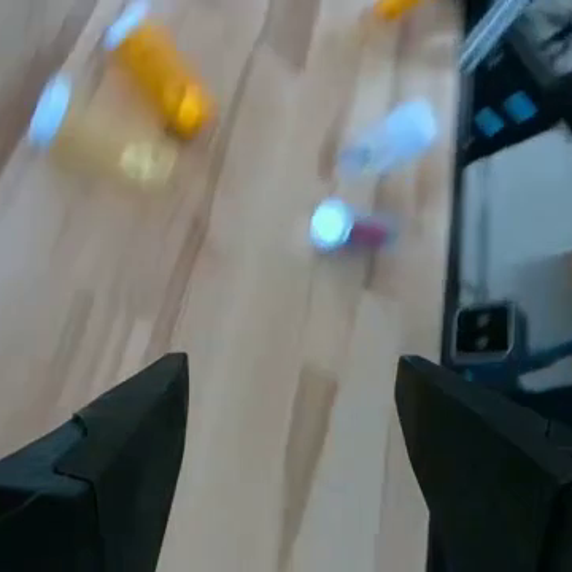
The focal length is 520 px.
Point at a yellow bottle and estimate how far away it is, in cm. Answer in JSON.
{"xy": [137, 40], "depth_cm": 25.0}
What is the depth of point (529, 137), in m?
0.710
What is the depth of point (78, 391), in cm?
21.9
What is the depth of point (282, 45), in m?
0.350
